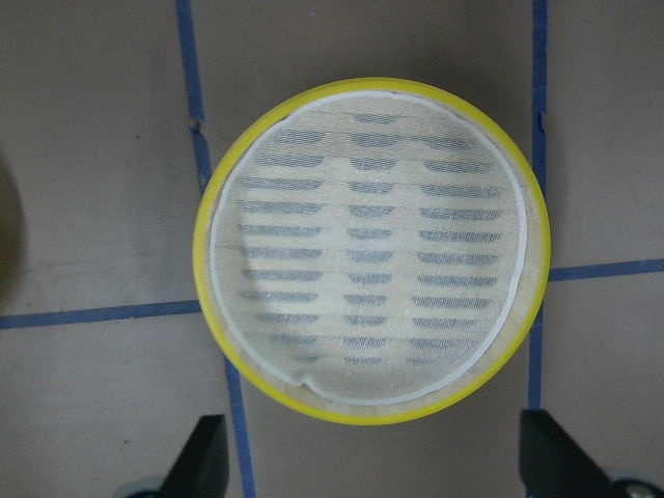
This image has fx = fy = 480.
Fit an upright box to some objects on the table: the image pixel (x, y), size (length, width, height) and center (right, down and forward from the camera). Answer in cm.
- round yellow-rimmed plate: [367, 250], [21.5, 21.4, 5.8], [2.5, 0.3, 32.7] cm

